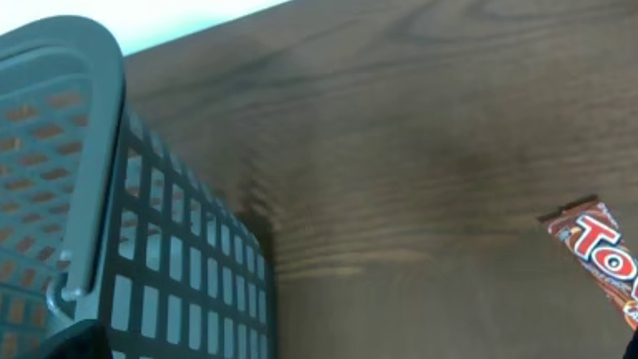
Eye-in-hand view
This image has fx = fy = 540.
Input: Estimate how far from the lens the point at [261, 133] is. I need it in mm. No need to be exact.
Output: about 604 millimeters
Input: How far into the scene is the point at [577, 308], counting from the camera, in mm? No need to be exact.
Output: about 411 millimeters
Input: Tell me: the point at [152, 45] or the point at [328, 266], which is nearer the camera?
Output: the point at [328, 266]
